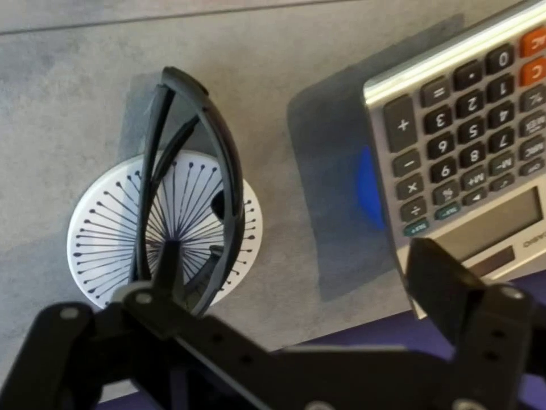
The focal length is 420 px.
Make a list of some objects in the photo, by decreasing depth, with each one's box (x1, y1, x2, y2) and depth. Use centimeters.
blue plastic object: [357, 146, 385, 229], 24.0 cm
black glasses: [130, 67, 245, 314], 23.4 cm
white round coaster: [67, 151, 263, 308], 21.0 cm

